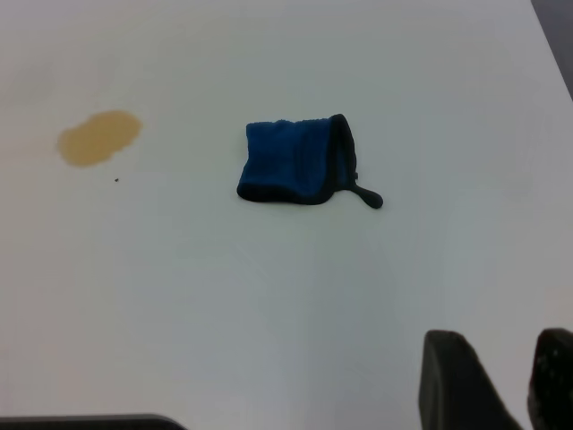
Q: To list the blue rag after the stain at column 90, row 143 when naming things across the image from one edge to the other, which edge, left or right, do you begin at?
A: left
Q: Counting items across the picture from one side, which side, left or right, should you count from for the blue rag to be counted after the stain?
A: left
